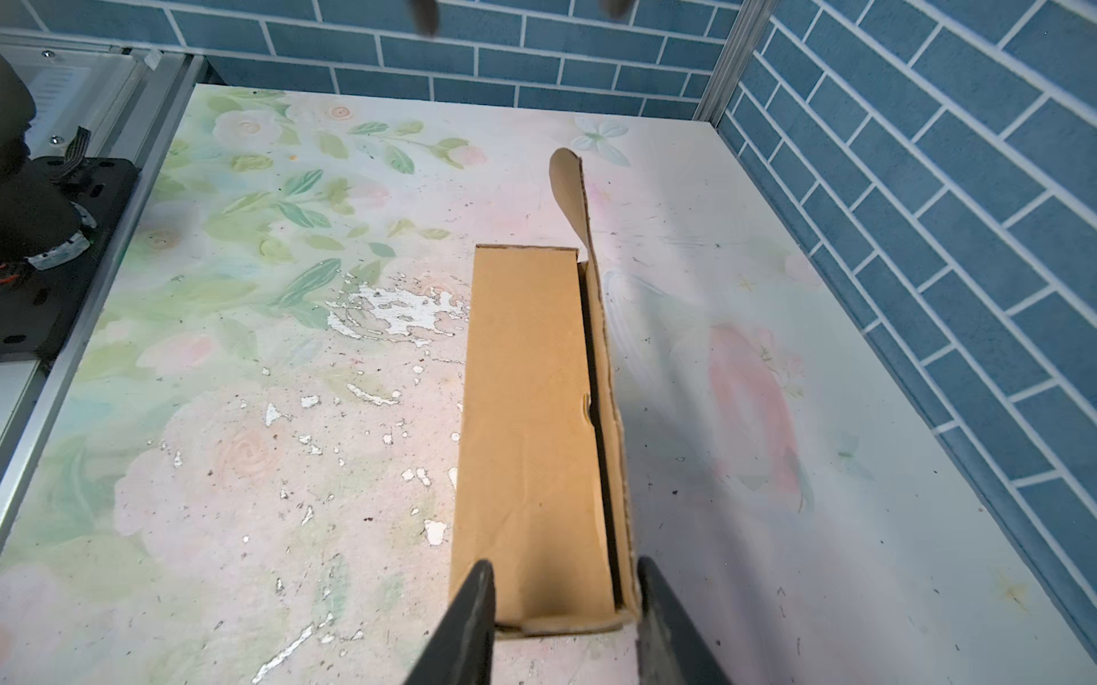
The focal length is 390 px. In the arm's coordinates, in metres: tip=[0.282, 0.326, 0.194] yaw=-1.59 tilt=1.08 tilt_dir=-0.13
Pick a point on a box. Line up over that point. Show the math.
Box: pixel (543, 493)
Where the gripper would land: (540, 587)
Gap right in the picture ≈ 0.001 m
Gap up in the picture ≈ 0.025 m
Picture right, in the arm's axes = (cos(yaw), sin(yaw)) = (cos(-1.59), sin(-1.59)) = (-0.019, -1.000)
Picture up, in the arm's axes = (-sin(yaw), cos(yaw)) = (1.000, -0.019)
Move = gap right × picture right + gap up × picture up = 0.001 × (-0.019, -1.000) + 0.025 × (1.000, -0.019) = (0.025, -0.001) m
Goal = tip + move = (0.282, 0.326) + (0.025, -0.001) = (0.307, 0.325) m
Length of the move = √(0.025² + (-0.001)²) = 0.025 m
Lined up to begin with (within 0.02 m)? 0.025 ≥ 0.02, so no
